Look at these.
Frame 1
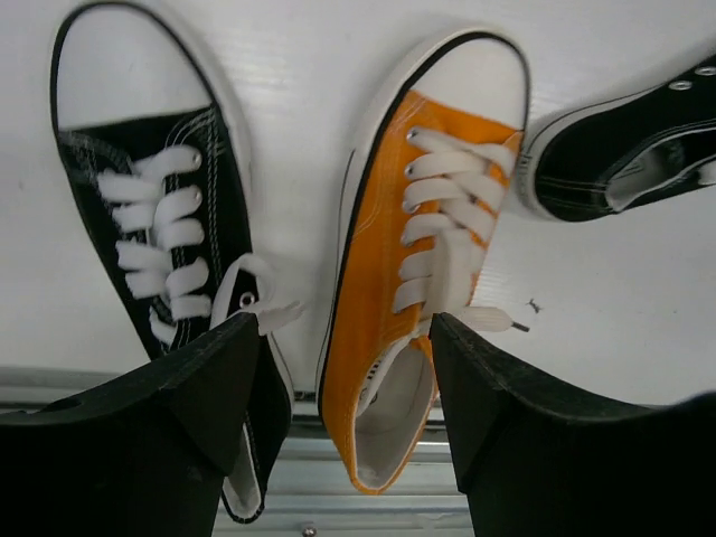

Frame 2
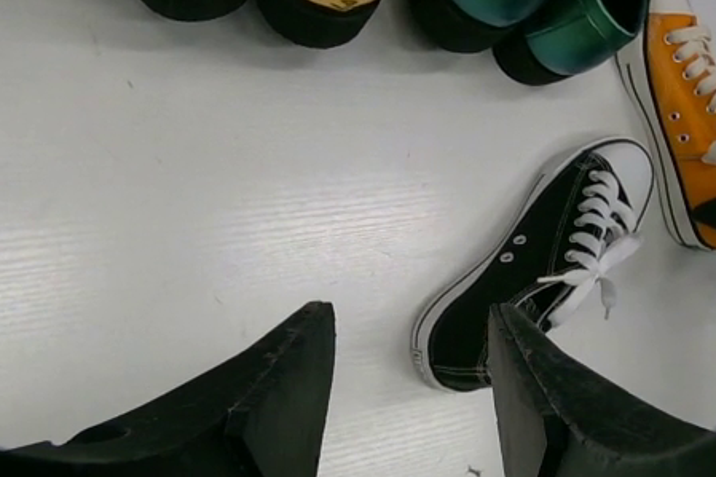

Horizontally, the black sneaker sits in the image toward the right.
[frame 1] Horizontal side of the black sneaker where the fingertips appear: right
